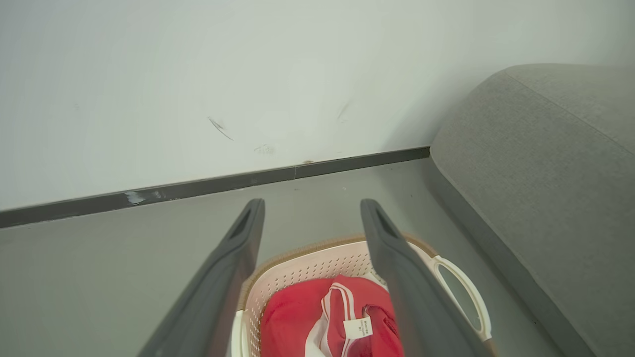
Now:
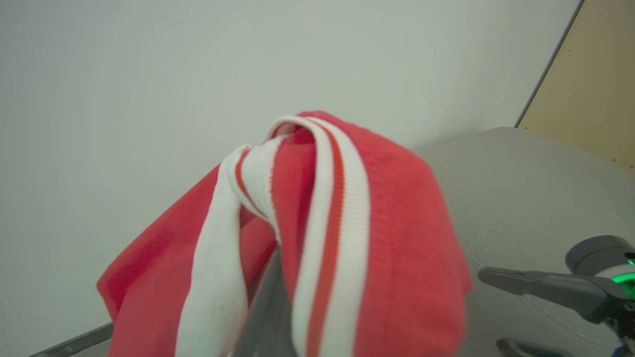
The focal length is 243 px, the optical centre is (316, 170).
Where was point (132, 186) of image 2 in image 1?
[258, 11]
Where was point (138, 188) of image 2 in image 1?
[262, 16]
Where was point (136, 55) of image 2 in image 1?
out of view
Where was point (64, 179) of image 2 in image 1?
out of view
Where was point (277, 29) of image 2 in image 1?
out of view
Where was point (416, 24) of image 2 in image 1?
out of view
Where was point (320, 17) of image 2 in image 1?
out of view
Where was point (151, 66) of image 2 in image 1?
out of view
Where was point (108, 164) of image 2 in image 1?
out of view
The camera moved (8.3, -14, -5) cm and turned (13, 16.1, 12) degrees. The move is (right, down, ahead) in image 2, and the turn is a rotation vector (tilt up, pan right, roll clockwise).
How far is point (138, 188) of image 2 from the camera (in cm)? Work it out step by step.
Match in image 1: (262, 16)
Lens distortion: small
With the camera's turn undone = (262, 16) rotated by (-13, -16.1, -12) degrees = (167, 92)
Disparity in y = 92 - 188 = -96 px
Pixels from centre = 92 - 170 = -78 px
Depth = (focal length × move down - pixels from centre × move ahead) / disparity = (243 × (-14) - (-78) × (-5)) / (-96) = (-3402 - 390) / (-96) = -3792 / (-96) = 39.5 cm
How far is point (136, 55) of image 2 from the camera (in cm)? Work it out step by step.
Match in image 1: out of view, so can't triangulate
Depth by eye ≈ 29.9 cm
